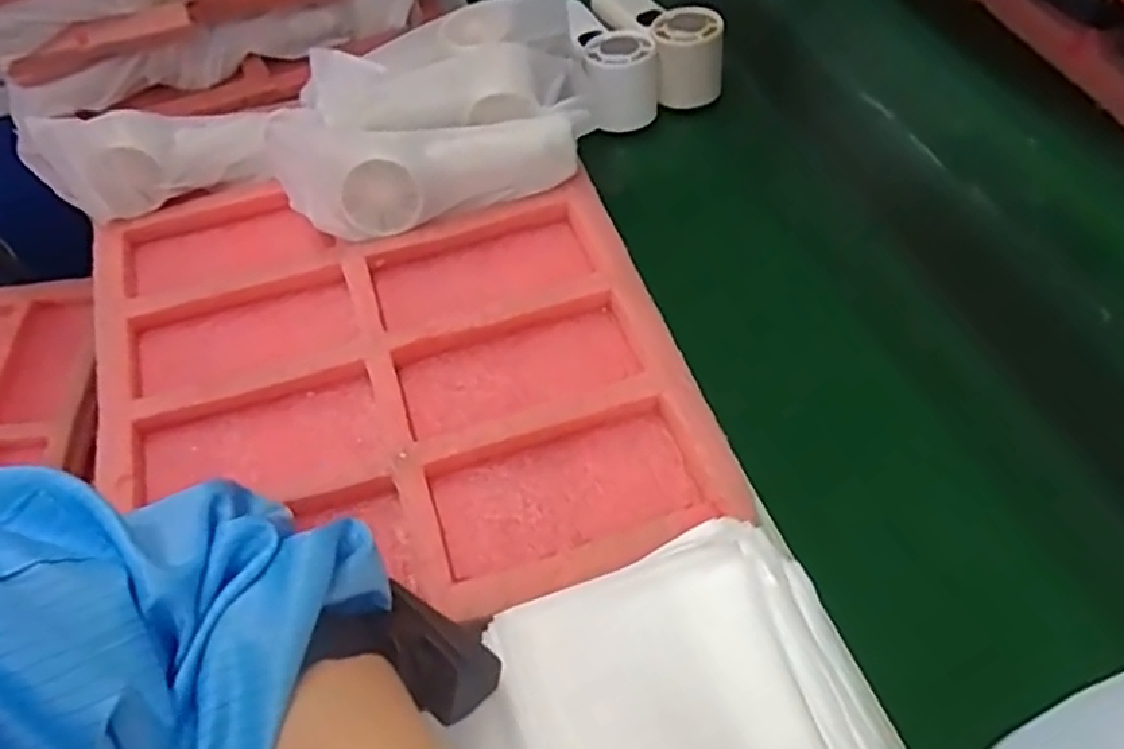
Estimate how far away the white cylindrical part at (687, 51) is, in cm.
64.8
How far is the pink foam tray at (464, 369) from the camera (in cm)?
50.5
